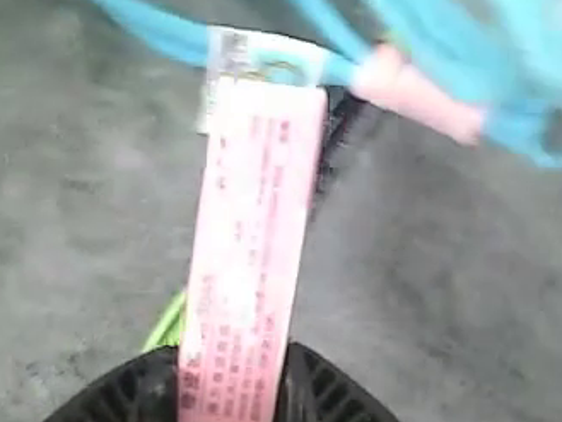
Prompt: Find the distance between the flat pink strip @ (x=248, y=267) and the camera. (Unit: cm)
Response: approx. 11.6cm

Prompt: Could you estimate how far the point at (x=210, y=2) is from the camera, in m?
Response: approx. 0.204m

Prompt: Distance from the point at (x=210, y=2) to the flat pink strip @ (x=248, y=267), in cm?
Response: approx. 10.9cm

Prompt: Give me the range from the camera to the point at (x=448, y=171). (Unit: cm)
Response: approx. 21.7cm

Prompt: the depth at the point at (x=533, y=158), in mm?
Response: approx. 214mm

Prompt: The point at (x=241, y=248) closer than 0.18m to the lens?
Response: yes

